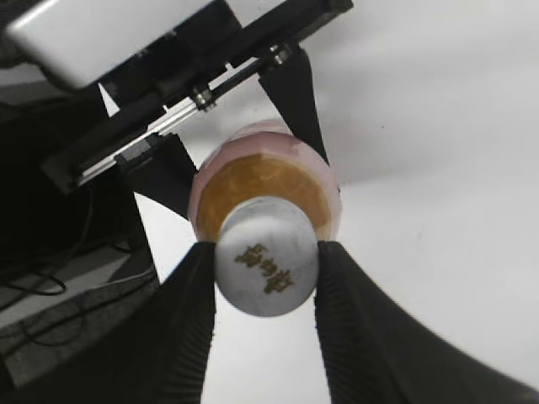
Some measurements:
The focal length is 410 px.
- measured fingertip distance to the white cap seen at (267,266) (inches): 0.8
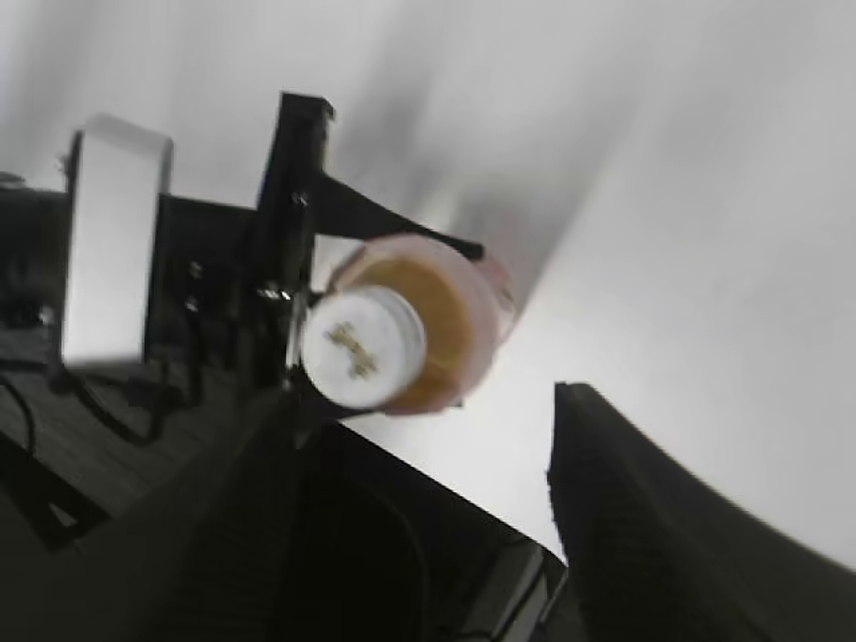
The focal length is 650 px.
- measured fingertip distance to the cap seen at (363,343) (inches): 1.8
